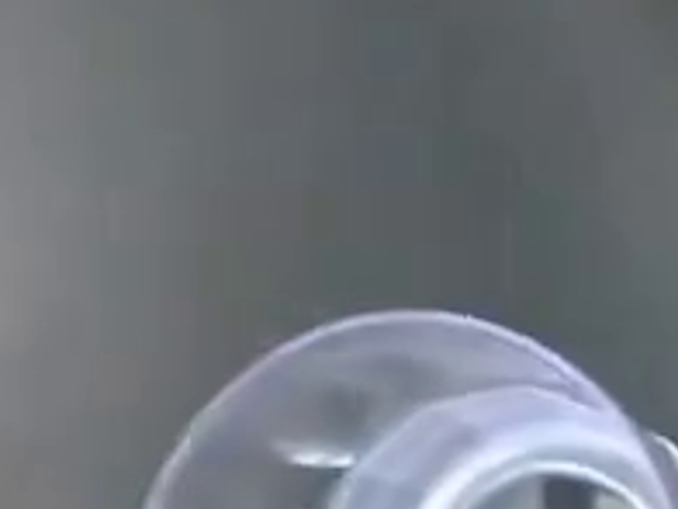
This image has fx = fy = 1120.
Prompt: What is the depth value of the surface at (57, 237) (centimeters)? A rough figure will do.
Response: 28 centimeters

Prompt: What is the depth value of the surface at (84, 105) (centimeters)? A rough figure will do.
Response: 29 centimeters

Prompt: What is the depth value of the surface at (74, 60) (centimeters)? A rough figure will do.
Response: 29 centimeters

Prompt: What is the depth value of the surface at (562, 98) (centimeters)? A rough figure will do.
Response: 23 centimeters

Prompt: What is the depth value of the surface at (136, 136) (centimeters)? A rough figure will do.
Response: 28 centimeters

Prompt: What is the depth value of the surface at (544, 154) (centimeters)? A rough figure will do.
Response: 23 centimeters

